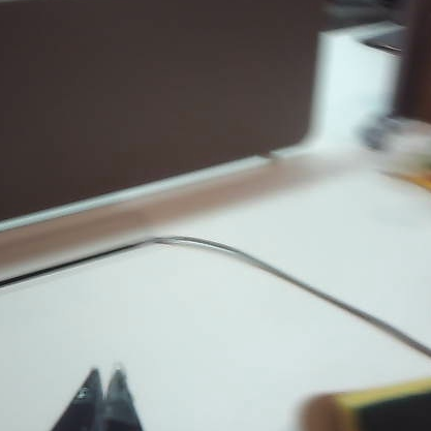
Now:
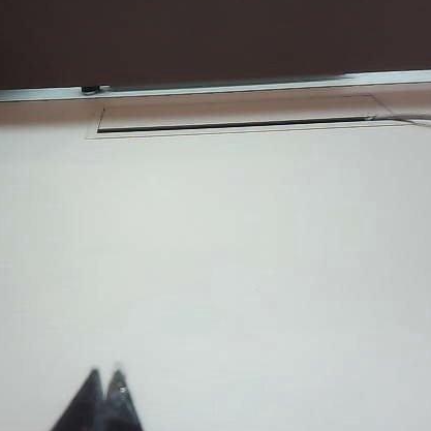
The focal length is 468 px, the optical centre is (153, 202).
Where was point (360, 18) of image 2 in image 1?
[117, 156]
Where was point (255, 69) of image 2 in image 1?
[42, 205]
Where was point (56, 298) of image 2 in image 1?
out of view
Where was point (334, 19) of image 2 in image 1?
[97, 159]
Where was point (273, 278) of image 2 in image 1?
out of view
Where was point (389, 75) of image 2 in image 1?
[150, 188]
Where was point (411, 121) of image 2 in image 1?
[168, 240]
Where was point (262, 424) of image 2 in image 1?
out of view
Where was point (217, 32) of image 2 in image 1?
[0, 185]
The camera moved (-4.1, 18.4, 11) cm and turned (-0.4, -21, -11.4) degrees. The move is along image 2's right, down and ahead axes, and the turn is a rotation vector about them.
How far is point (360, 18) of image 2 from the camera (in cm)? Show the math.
Match in image 1: (117, 156)
Lens distortion: small
With the camera's turn undone = (117, 156) rotated by (0.4, 21, 11.4) degrees = (302, 162)
Shift in y = 162 - 18 = 144 px
Pixels from centre = 162 - 202 = -40 px
Depth = (focal length * move down - pixels from centre * move ahead) / shift = (468 * 18.4 - (-40) * 11) / 144 = (8611.2 - (-440)) / 144 = 9051.2 / 144 = 62.9 cm
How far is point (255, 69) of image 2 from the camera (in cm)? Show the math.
Match in image 1: (42, 205)
Lens distortion: small
With the camera's turn undone = (42, 205) rotated by (0.4, 21, 11.4) degrees = (217, 197)
Shift in y = 197 - 69 = 128 px
Pixels from centre = 197 - 202 = -5 px
Depth = (focal length * move down - pixels from centre * move ahead) / shift = (468 * 18.4 - (-5) * 11) / 128 = (8611.2 - (-55)) / 128 = 8666.2 / 128 = 67.7 cm
